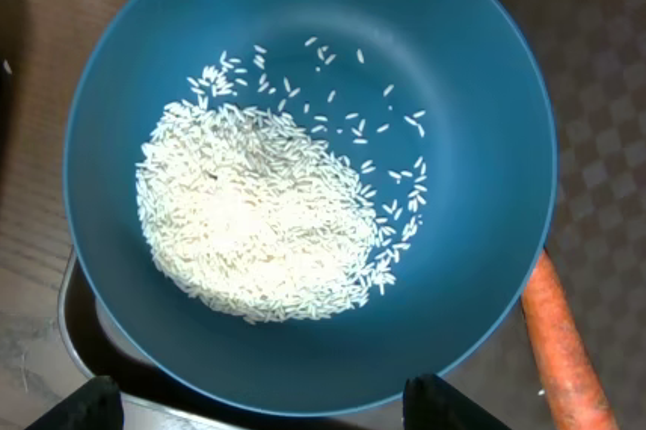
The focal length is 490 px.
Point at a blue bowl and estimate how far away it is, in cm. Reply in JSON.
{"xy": [400, 6], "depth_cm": 21.4}
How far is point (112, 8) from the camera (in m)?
0.230
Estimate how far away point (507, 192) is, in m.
0.219
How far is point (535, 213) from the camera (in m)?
0.209
